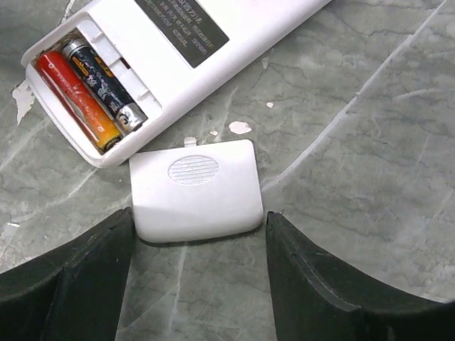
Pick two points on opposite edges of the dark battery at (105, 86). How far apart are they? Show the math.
Real size: about 4.3 cm
Edges: (68, 39), (138, 128)
Size in the image = sqrt((138 - 68)^2 + (128 - 39)^2) = 113 px
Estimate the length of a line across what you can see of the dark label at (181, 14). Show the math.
Real size: about 1.7 cm
Edges: (162, 32), (196, 2)
Size in the image = sqrt((196 - 162)^2 + (32 - 2)^2) = 45 px
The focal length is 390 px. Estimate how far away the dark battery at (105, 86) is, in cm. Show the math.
Depth = focal length * real size / size in the image = 390 * 4.3 / 113 = 14.8 cm
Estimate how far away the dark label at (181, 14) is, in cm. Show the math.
Depth = focal length * real size / size in the image = 390 * 1.7 / 45 = 14.7 cm
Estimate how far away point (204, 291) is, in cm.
15.2
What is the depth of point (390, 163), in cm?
15.5
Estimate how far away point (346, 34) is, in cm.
15.9
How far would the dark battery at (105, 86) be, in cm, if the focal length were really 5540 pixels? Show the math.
Depth = focal length * real size / size in the image = 5540 * 4.3 / 113 = 210.8 cm
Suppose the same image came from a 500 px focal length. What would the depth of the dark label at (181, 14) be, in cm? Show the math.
Depth = focal length * real size / size in the image = 500 * 1.7 / 45 = 18.9 cm
